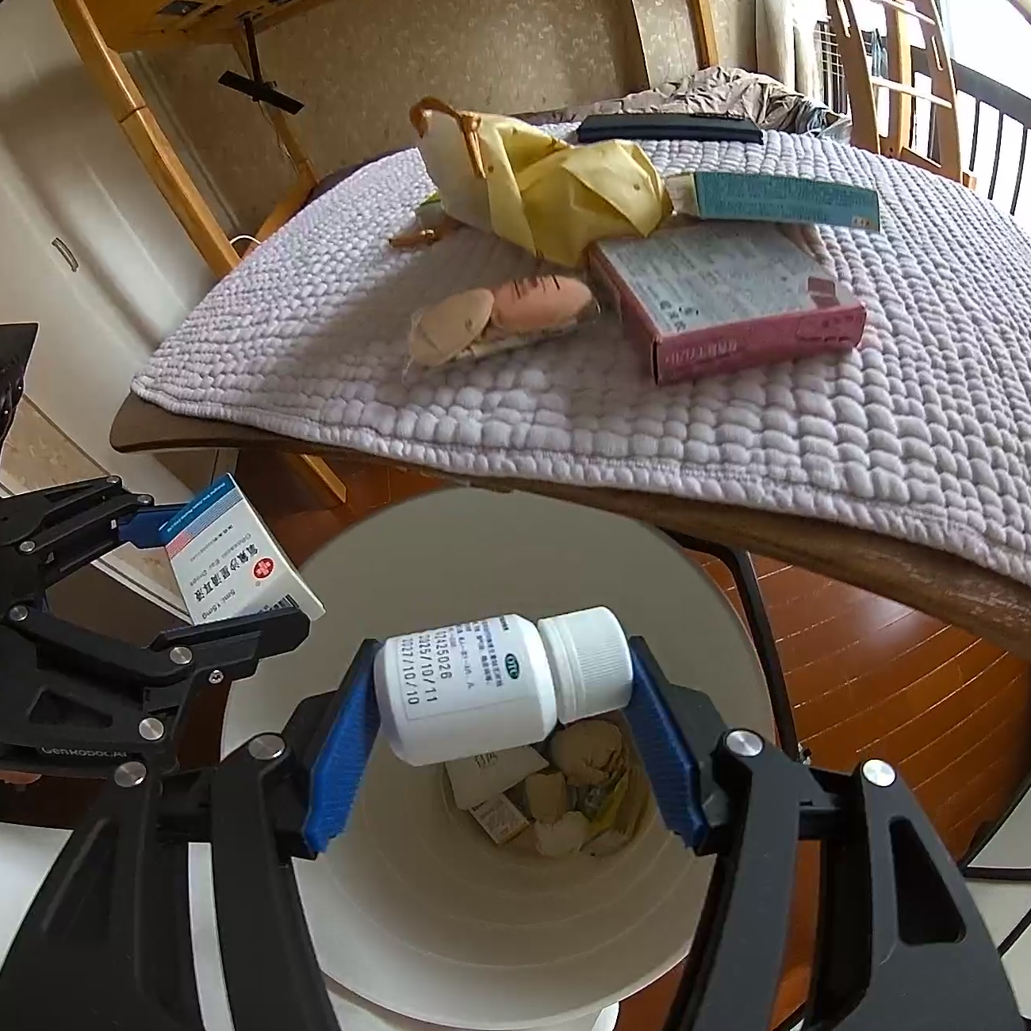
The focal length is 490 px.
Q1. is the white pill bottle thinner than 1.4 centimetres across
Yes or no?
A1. no

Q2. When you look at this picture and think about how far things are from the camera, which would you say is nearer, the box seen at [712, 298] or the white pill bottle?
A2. the white pill bottle

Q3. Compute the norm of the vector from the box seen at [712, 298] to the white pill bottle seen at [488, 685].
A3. 13.9 centimetres

